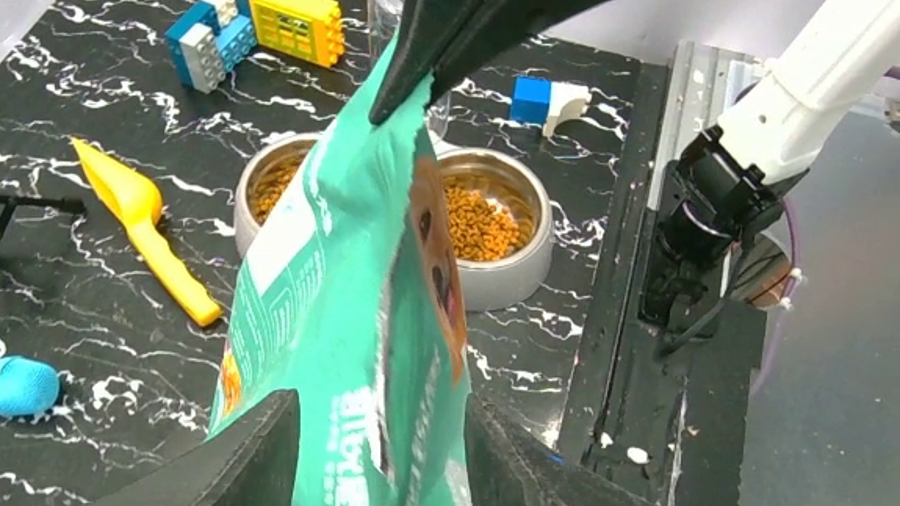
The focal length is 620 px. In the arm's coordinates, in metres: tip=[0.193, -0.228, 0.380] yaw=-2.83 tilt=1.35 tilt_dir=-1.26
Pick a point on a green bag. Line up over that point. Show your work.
Green bag: at (348, 312)
Where the gripper would land: (377, 458)
Error right in the image ≈ -0.011 m
Error up in the image ≈ 0.054 m
Image right, in the arm's axes = (cos(yaw), sin(yaw)) = (cos(-2.83), sin(-2.83)) = (-0.952, -0.307)
Image up, in the arm's axes = (-sin(yaw), cos(yaw)) = (0.307, -0.952)
Move = error right × image right + error up × image up = -0.011 × (-0.952, -0.307) + 0.054 × (0.307, -0.952) = (0.027, -0.048) m
New position = tip + move = (0.193, -0.228) + (0.027, -0.048) = (0.220, -0.276) m
Length of the move = √(0.027² + (-0.048)²) = 0.055 m
Lined up before moving (within 0.02 m)? 0.055 ≥ 0.02, so no
